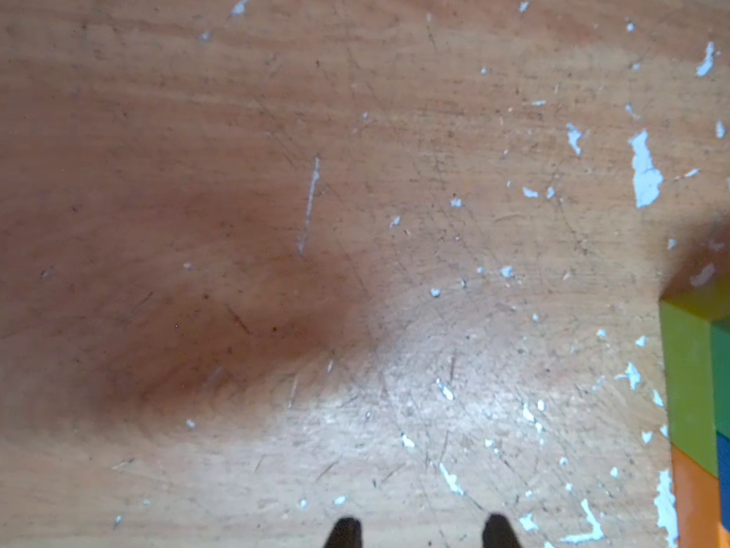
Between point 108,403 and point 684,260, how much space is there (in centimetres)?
16.0

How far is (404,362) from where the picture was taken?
0.440ft

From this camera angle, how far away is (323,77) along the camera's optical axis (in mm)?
115

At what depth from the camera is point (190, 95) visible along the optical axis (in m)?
0.112

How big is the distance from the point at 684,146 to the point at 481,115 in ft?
0.206

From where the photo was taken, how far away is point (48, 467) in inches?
4.94

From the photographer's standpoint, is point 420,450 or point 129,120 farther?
point 420,450

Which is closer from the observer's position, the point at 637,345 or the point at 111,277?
the point at 111,277

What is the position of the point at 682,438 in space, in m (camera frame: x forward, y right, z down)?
(0.148, 0.100, 0.048)

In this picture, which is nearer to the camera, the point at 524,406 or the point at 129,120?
the point at 129,120

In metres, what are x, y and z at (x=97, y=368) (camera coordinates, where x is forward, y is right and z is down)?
(0.122, -0.060, 0.020)

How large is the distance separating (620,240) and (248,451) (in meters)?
0.115

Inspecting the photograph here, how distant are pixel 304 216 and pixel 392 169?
0.024m

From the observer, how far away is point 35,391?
0.397 ft

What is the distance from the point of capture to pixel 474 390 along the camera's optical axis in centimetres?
13.9

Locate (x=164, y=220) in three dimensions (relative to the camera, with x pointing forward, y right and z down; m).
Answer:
(0.117, -0.044, -0.011)

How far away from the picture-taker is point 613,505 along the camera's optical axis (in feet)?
0.515

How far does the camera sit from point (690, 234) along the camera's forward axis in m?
0.140

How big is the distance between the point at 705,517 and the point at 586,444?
0.144 feet

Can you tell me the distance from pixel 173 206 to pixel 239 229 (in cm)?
1.5

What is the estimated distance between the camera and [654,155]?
0.434ft
